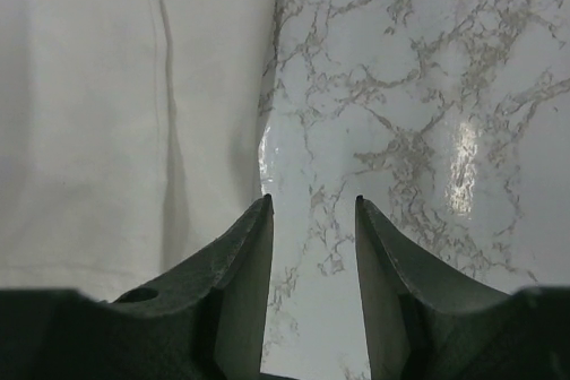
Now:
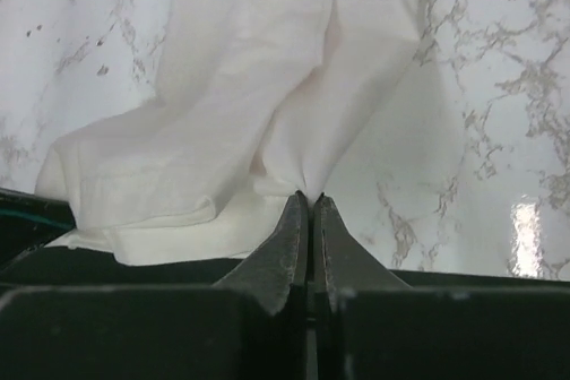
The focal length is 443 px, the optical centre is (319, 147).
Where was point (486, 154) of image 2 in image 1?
[334, 244]
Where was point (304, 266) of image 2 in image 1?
on the gripper
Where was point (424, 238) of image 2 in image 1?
hidden
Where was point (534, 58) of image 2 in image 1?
[407, 125]
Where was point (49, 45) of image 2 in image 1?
out of view
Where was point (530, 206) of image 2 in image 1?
hidden
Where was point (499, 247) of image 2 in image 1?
[339, 354]
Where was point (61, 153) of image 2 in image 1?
out of view
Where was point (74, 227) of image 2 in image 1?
out of view
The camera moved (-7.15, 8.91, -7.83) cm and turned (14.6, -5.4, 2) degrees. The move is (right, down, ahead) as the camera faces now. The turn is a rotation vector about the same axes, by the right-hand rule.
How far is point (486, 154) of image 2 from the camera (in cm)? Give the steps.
Match in image 1: (334, 244)
Lens distortion: small
Without the rotation = (334, 244) rotated by (-14.6, 5.4, -2) degrees = (386, 372)
Parallax in y = 372 - 154 = 218 px
Pixels from centre = 372 - 147 = 225 px
Depth = (focal length * move down - pixels from centre * move ahead) / parallax = (443 * 8.91 - 225 * (-7.83)) / 218 = (3947.13 - (-1761.75)) / 218 = 5708.88 / 218 = 26.2 cm
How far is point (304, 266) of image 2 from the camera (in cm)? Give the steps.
Match in image 1: it moves with the camera, so can't triangulate
Depth ≈ 9.1 cm
